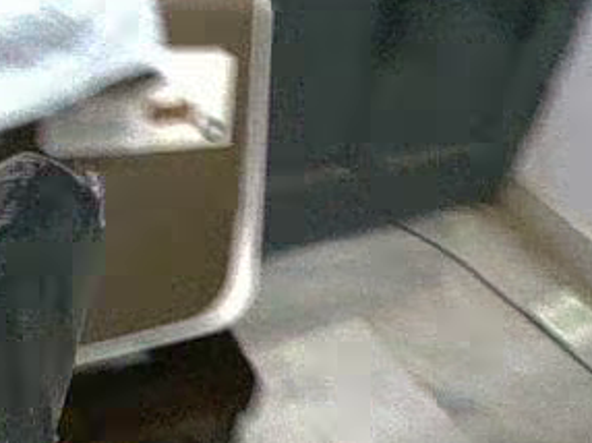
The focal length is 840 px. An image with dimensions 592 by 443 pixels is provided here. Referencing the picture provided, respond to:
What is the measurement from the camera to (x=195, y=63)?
0.424 m

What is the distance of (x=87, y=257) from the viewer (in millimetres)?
99

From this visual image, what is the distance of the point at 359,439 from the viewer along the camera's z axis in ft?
3.699

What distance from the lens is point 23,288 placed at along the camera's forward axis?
0.077 meters

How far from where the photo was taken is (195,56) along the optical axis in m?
0.424

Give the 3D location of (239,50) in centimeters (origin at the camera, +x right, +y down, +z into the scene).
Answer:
(-3.0, -9.0, 44.3)

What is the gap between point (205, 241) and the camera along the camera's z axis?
0.474 metres

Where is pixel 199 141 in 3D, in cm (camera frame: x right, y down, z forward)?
(-5.1, -4.2, 44.0)

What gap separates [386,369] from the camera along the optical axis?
1237mm

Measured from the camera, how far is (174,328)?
49.1 cm

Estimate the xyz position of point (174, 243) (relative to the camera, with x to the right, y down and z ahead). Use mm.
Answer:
(-66, 12, 460)

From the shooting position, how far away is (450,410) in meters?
1.203
